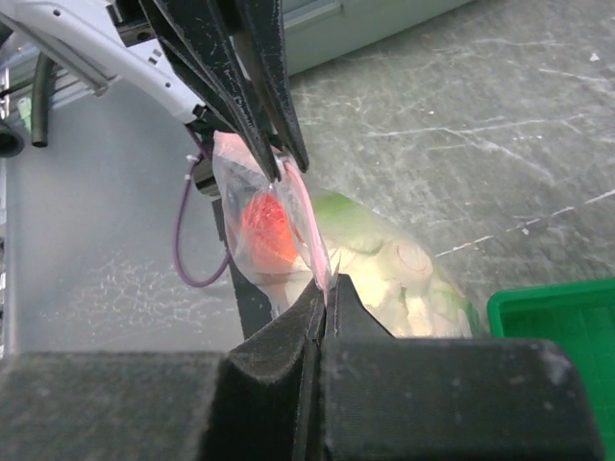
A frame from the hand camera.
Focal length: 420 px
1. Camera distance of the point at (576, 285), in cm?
38.5cm, roughly.
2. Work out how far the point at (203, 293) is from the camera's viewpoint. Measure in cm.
Its depth is about 58.8cm.
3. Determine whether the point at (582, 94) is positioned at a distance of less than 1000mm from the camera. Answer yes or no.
Yes.
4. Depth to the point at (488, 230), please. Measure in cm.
Somewhere near 48.9cm.
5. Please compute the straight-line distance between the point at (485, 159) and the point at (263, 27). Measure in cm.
roughly 42.9cm
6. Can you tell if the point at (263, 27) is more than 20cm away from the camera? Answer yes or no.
No.
